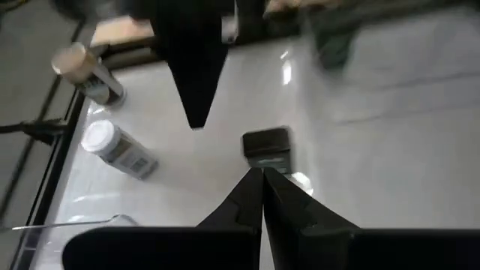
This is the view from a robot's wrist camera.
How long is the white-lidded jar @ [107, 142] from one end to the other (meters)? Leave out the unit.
0.117
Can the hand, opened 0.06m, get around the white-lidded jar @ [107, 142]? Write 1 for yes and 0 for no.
1
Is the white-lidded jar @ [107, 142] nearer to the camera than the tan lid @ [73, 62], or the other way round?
white-lidded jar
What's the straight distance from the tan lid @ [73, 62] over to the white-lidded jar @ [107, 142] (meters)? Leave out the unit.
0.178
